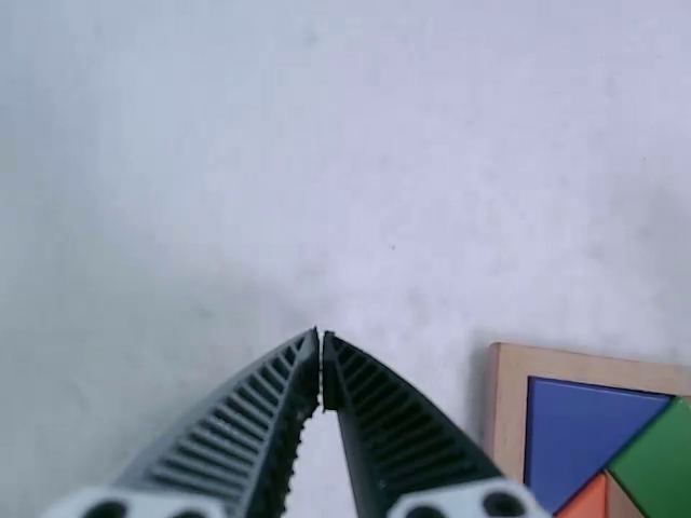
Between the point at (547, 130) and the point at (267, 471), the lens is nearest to the point at (267, 471).
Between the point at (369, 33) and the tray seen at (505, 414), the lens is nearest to the tray seen at (505, 414).
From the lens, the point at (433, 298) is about 0.162 m away.
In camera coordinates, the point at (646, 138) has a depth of 0.181 m.
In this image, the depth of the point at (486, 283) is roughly 0.164 m.
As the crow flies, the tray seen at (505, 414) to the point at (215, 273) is 0.100 m.
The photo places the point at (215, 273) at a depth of 0.158 m.
